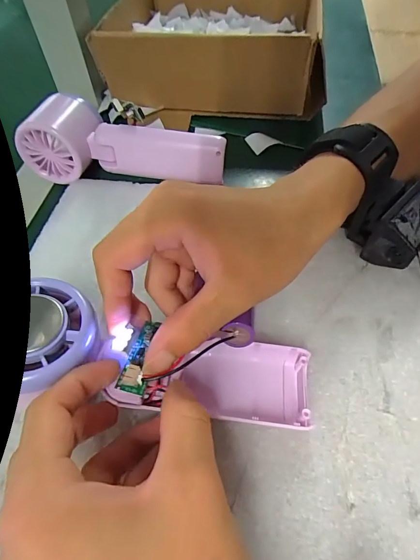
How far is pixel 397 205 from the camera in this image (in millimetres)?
219

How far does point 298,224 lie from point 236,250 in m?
0.04

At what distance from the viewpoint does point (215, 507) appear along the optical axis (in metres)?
0.11

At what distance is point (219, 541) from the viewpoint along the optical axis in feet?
0.34

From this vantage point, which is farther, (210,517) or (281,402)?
(281,402)

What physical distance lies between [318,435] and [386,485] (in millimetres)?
36

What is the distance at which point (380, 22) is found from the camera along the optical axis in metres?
0.75

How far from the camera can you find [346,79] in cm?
39.8

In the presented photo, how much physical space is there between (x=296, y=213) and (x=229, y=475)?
13.5 cm

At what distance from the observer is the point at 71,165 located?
0.29 m

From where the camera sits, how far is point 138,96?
360 mm

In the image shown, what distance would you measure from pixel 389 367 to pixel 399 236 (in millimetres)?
76

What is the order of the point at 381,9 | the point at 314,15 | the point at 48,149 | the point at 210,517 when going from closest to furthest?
1. the point at 210,517
2. the point at 48,149
3. the point at 314,15
4. the point at 381,9

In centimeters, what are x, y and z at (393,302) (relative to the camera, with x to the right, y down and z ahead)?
(11.5, 1.4, 22.2)

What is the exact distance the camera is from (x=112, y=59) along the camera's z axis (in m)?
0.33

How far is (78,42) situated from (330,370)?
0.37 meters

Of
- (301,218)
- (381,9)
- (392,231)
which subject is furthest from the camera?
(381,9)

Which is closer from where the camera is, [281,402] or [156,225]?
[156,225]

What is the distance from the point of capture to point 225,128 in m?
0.35

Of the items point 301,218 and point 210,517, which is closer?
point 210,517

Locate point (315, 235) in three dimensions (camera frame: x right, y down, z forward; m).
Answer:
(0.055, -0.023, 0.185)

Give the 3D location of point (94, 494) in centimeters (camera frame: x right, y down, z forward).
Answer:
(-3.6, 6.7, 11.1)

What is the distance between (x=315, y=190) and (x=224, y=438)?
141 mm
